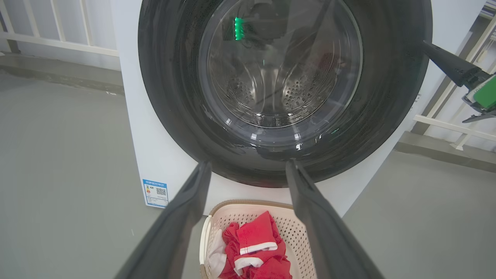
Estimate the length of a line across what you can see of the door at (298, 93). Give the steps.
Actual size ≈ 48.5 cm
Edge pixels: (147, 93), (417, 93)
Size in the image = 417 - 147 = 270 px
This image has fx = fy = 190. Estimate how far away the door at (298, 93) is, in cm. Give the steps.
Distance from the camera = focal length · actual size / size in the image = 190 · 48.5 / 270 = 34.1 cm
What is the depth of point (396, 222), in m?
0.758
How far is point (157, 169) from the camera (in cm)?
50.2
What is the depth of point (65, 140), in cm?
80.1
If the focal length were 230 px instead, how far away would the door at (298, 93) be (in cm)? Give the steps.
Distance from the camera = focal length · actual size / size in the image = 230 · 48.5 / 270 = 41.3 cm
